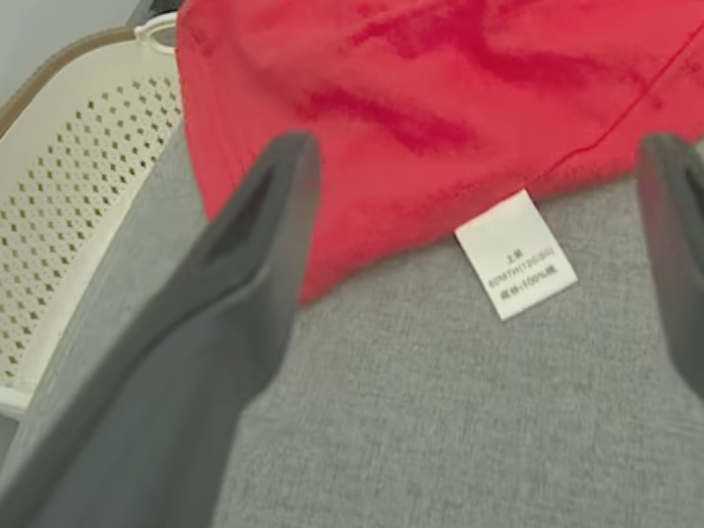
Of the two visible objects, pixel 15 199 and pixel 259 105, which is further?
pixel 15 199

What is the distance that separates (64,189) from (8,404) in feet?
0.661

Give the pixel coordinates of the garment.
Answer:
[499, 10]

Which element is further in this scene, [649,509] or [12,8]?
[12,8]

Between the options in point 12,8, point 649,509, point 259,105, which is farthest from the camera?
point 12,8

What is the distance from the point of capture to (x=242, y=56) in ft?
1.044

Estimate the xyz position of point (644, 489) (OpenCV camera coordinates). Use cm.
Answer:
(7.5, 5.8, 21.0)

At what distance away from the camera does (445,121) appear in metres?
0.247

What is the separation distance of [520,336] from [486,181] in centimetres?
4.6

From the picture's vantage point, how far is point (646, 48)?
243mm

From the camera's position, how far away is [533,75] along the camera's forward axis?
0.824 feet

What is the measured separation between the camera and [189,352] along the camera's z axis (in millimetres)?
76

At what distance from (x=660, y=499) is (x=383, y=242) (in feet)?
0.337

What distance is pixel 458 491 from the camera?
0.221 meters

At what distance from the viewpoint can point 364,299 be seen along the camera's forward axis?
0.252 m

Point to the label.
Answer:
(519, 253)

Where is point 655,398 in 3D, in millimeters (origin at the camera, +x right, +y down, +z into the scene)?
(83, 37, 217)

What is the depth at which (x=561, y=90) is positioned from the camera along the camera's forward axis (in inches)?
9.80

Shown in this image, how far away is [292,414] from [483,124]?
0.102 metres
